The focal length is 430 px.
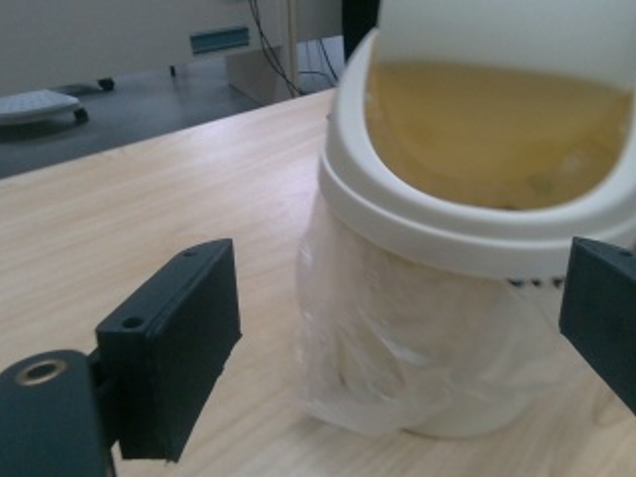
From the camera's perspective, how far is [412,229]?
139mm

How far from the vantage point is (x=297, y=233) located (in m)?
0.350

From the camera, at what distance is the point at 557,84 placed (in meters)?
0.138

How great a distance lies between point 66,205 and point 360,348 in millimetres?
309

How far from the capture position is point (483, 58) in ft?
0.454

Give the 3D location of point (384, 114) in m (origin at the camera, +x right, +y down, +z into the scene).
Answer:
(0.028, -0.051, 0.175)

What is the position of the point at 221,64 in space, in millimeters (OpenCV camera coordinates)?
(-525, -959, 2413)

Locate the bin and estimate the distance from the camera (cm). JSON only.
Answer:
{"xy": [479, 217], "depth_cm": 13.0}

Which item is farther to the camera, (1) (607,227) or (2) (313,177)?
(2) (313,177)

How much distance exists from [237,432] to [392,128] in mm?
170

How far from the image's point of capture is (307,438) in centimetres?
22.1

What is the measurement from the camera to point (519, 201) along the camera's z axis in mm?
188

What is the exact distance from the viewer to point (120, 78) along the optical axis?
2.233 meters

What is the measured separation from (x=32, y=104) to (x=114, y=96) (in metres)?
0.400

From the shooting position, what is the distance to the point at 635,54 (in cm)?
13.4

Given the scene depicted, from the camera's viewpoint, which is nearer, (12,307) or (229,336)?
(229,336)

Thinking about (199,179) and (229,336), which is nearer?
(229,336)

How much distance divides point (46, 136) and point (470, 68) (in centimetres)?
198.4
